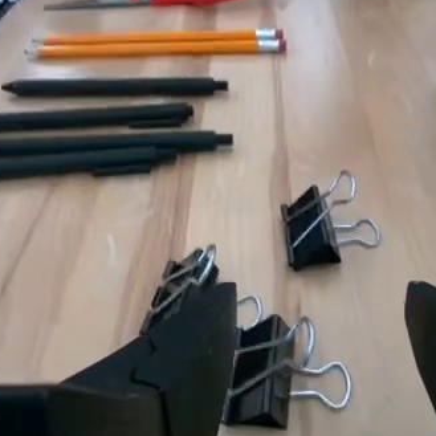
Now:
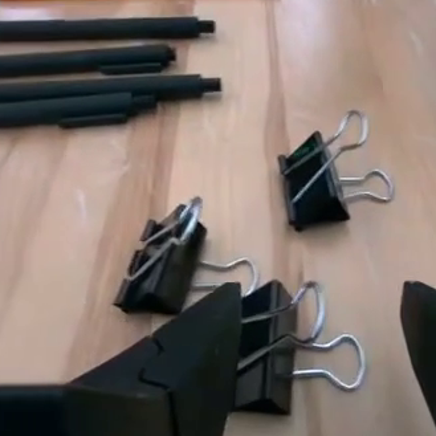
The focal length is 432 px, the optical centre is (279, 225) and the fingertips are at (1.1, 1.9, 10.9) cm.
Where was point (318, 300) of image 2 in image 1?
[312, 332]
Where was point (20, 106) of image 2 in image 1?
[58, 157]
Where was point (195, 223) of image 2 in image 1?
[211, 266]
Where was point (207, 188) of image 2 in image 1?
[219, 232]
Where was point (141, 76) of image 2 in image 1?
[163, 131]
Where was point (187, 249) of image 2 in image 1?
[203, 287]
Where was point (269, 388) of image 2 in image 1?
[268, 406]
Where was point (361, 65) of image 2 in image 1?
[356, 124]
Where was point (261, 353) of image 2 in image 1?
[262, 376]
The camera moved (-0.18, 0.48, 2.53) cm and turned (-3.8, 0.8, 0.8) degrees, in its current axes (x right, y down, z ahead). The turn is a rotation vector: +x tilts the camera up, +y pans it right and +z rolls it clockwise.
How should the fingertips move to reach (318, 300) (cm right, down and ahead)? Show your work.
Match in image 1: (312, 332)
Lens distortion: small
With the camera's turn undone = (312, 332) rotated by (3.8, -0.8, -0.8) degrees = (307, 302)
Shift in x = 307 - 318 = -11 px
Pixels from centre = 307 - 279 = 28 px
Depth = (focal length * move right - pixels from centre * move ahead) / shift = (432 * (-0.18) - 28 * 2.53) / (-11) = (-77.76 - 70.84) / (-11) = -148.6 / (-11) = 13.5 cm
Right of the camera = (x - centre x) * depth / focal length = (318 - 279) * 13.5 / 432 = 1.2 cm
Down from the camera = (y - centre y) * depth / focal length = (300 - 225) * 13.5 / 432 = 2.3 cm
From the fingertips = (right, down, depth) - fingertips = (1.2, 2.3, 13.5) - (1.1, 1.9, 10.9) = (0.1, 0.4, 2.6) cm
Between the fingers? no
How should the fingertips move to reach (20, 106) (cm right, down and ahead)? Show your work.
Match in image 1: (58, 157)
Lens distortion: small
With the camera's turn undone = (58, 157) rotated by (3.8, -0.8, -0.8) degrees = (46, 130)
Shift in x = 46 - 20 = 26 px
Pixels from centre = 46 - 279 = -233 px
Depth = (focal length * move right - pixels from centre * move ahead) / shift = (432 * (-0.18) - (-233) * 2.53) / 26 = (-77.76 - (-589.49)) / 26 = 511.73 / 26 = 19.7 cm
Right of the camera = (x - centre x) * depth / focal length = (20 - 279) * 19.7 / 432 = -11.8 cm
Down from the camera = (y - centre y) * depth / focal length = (106 - 225) * 19.7 / 432 = -5.4 cm
From the fingertips = (right, down, depth) - fingertips = (-11.8, -5.4, 19.7) - (1.1, 1.9, 10.9) = (-12.9, -7.3, 8.8) cm
Between the fingers? no
